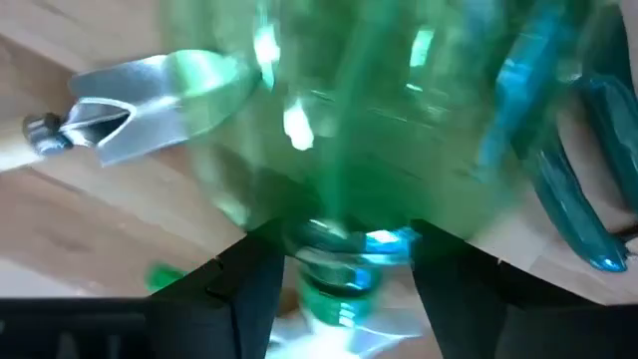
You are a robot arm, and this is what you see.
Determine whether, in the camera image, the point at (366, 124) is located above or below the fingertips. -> above
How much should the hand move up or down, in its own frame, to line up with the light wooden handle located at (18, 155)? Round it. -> up: 2 centimeters
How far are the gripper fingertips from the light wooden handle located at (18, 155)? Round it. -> 14 centimeters
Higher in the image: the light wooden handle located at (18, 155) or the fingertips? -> the light wooden handle located at (18, 155)
